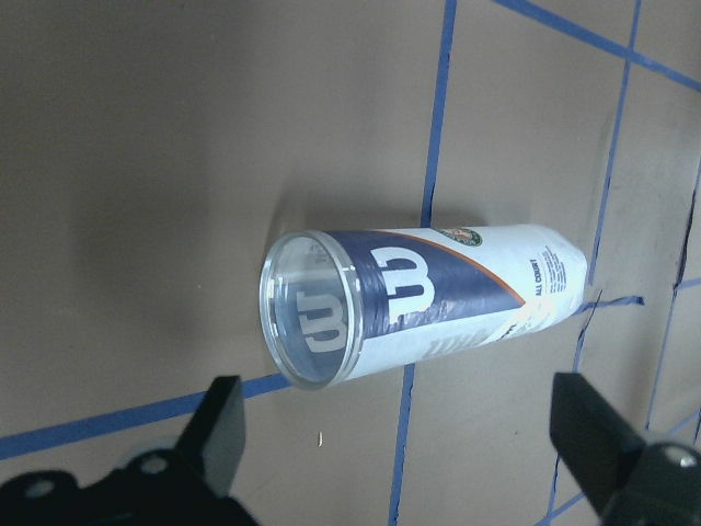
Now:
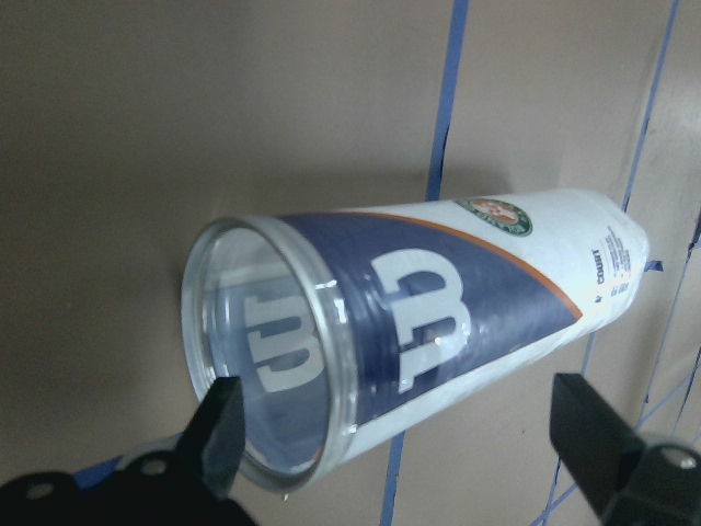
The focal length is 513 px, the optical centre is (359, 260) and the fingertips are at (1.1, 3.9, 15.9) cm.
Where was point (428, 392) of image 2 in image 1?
[409, 329]
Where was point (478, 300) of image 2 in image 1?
[439, 279]
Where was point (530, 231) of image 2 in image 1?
[480, 244]
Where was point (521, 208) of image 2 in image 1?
[476, 232]
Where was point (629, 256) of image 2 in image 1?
[564, 267]
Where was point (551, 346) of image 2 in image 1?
[504, 324]
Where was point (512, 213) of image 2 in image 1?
[468, 233]
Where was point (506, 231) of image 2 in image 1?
[461, 243]
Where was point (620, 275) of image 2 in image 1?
[556, 279]
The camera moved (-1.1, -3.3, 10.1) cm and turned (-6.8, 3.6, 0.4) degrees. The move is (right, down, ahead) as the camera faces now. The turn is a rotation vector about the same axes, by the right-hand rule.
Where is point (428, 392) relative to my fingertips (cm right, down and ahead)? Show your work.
Match in image 1: (409, 329)
Lens distortion: small
Corrected for the turn = (409, 329) rotated by (6.8, -3.6, -0.4) degrees = (377, 267)
Parallax in y = 267 − 392 = -125 px
Pixels from centre = 267 − 260 = 7 px
Depth = (focal length × move down − pixels from centre × move ahead) / parallax = (513 × (-3.3) − 7 × 10.1) / (-125) = (-1692.9 − 70.7) / (-125) = -1763.6 / (-125) = 14.1 cm
Right of the camera = (x − centre x) × depth / focal length = (428 − 359) × 14.1 / 513 = 1.9 cm
Down from the camera = (y − centre y) × depth / focal length = (392 − 260) × 14.1 / 513 = 3.6 cm
From the fingertips = (right, down, depth) − fingertips = (1.9, 3.6, 14.1) − (1.1, 3.9, 15.9) = (0.8, -0.3, -1.8) cm
Between the fingers? yes
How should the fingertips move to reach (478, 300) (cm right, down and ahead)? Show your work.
Match in image 1: (439, 279)
Lens distortion: small
Corrected for the turn = (439, 279) rotated by (6.8, -3.6, -0.4) degrees = (406, 218)
Parallax in y = 218 − 300 = -82 px
Pixels from centre = 218 − 260 = -42 px
Depth = (focal length × move down − pixels from centre × move ahead) / parallax = (513 × (-3.3) − (-42) × 10.1) / (-82) = (-1692.9 − (-424.2)) / (-82) = -1268.7 / (-82) = 15.5 cm
Right of the camera = (x − centre x) × depth / focal length = (478 − 359) × 15.5 / 513 = 3.6 cm
Down from the camera = (y − centre y) × depth / focal length = (300 − 260) × 15.5 / 513 = 1.2 cm
From the fingertips = (right, down, depth) − fingertips = (3.6, 1.2, 15.5) − (1.1, 3.9, 15.9) = (2.5, -2.7, -0.4) cm
Between the fingers? no
